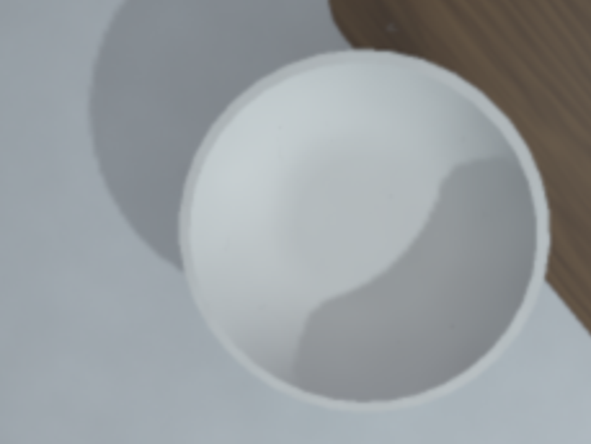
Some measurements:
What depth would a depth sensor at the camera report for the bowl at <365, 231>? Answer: From the look of it, the bowl at <365, 231> is 9.5 inches from the camera.
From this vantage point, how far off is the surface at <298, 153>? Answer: The photo places the surface at <298, 153> at a depth of 9.4 inches.
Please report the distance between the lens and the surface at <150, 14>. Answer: The z-distance from the camera to the surface at <150, 14> is 9.6 inches.
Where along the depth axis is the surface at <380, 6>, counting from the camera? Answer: In this image, the depth of the surface at <380, 6> is roughly 9.1 inches.
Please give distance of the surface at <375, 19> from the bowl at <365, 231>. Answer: The straight-line distance between the surface at <375, 19> and the bowl at <365, 231> is 2.3 inches.
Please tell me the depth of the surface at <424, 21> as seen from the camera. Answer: The camera sees the surface at <424, 21> at a depth of 9.1 inches.
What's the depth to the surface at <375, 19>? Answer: The surface at <375, 19> has a depth from the camera of 9.2 inches.
